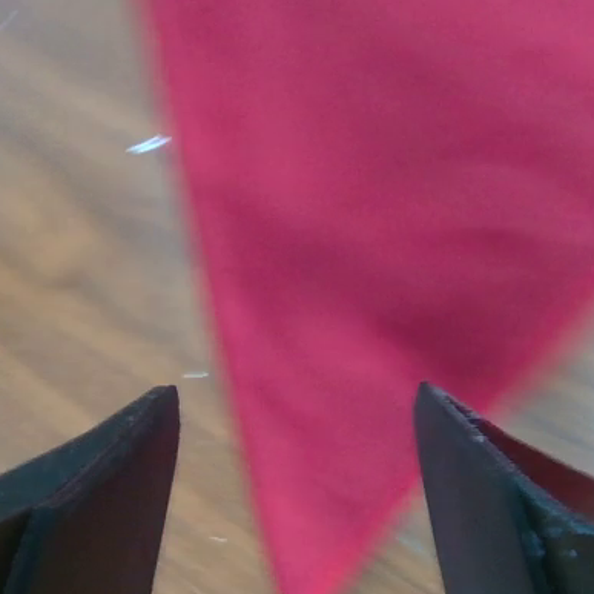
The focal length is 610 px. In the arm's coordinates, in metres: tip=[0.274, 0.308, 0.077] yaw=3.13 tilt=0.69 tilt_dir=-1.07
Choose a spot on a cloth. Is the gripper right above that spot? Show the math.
Cloth: pixel (439, 143)
Spot straight below the gripper: (365, 329)
Gap right in the picture ≈ 0.021 m
Gap up in the picture ≈ 0.060 m
Picture right, in the arm's axes = (cos(yaw), sin(yaw)) = (cos(3.13), sin(3.13)) = (-1.000, 0.012)
Picture up, in the arm's axes = (-sin(yaw), cos(yaw)) = (-0.012, -1.000)
Move = gap right × picture right + gap up × picture up = 0.021 × (-1.000, 0.012) + 0.060 × (-0.012, -1.000) = (-0.022, -0.060) m
Target = tip + move = (0.274, 0.308) + (-0.022, -0.060) = (0.252, 0.248) m
Length of the move = √((-0.022)² + (-0.060)²) = 0.064 m
Lined up (within 0.02 m)? 0.064 ≥ 0.02, so no
